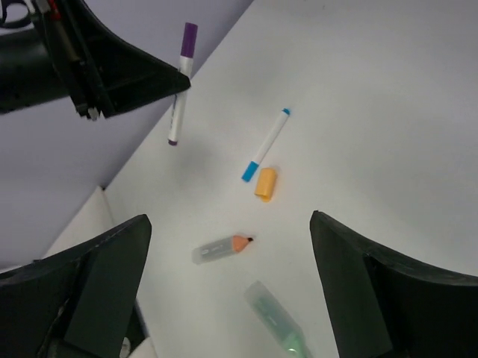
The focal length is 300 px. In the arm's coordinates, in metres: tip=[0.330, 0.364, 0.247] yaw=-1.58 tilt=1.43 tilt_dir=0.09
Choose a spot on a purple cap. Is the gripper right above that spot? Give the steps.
Purple cap: pixel (190, 29)
Where the gripper would land: (351, 285)
Error right in the picture ≈ -0.046 m
Error up in the picture ≈ 0.196 m
Picture right, in the arm's axes = (cos(yaw), sin(yaw)) = (cos(-1.58), sin(-1.58)) = (-0.009, -1.000)
Picture up, in the arm's axes = (-sin(yaw), cos(yaw)) = (1.000, -0.009)
Move = error right * picture right + error up * picture up = -0.046 * (-0.009, -1.000) + 0.196 * (1.000, -0.009) = (0.196, 0.044) m
Goal = tip + move = (0.330, 0.364) + (0.196, 0.044) = (0.526, 0.408) m
Distance to move = sqrt(0.196^2 + 0.044^2) = 0.201 m
Lined up (within 0.02 m)? 0.201 >= 0.02, so no
